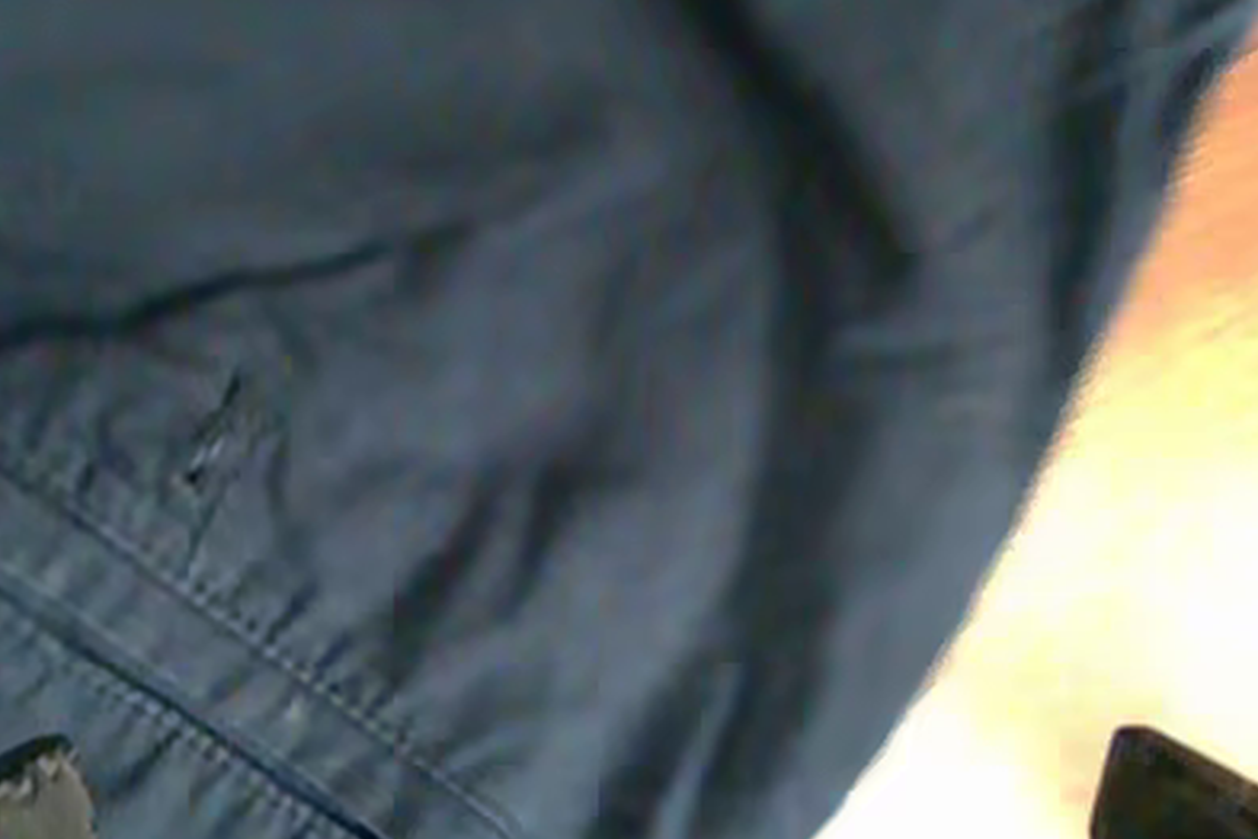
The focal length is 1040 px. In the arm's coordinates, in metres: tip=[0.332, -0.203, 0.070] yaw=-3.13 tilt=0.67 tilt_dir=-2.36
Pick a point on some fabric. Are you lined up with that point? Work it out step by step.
Fabric: at (353, 276)
Going straight down, the gripper lands at: (334, 619)
Offset right in the picture: about 0.003 m
Offset up in the picture: about 0.056 m
Picture right, in the arm's axes = (cos(yaw), sin(yaw)) = (cos(-3.13), sin(-3.13)) = (-1.000, -0.012)
Picture up, in the arm's axes = (-sin(yaw), cos(yaw)) = (0.012, -1.000)
Move = offset right * picture right + offset up * picture up = 0.003 * (-1.000, -0.012) + 0.056 * (0.012, -1.000) = (-0.002, -0.056) m
Target = tip + move = (0.332, -0.203) + (-0.002, -0.056) = (0.330, -0.259) m
Length of the move = sqrt((-0.002)^2 + (-0.056)^2) = 0.056 m
Lined up (within 0.02 m)? 0.056 >= 0.02, so no
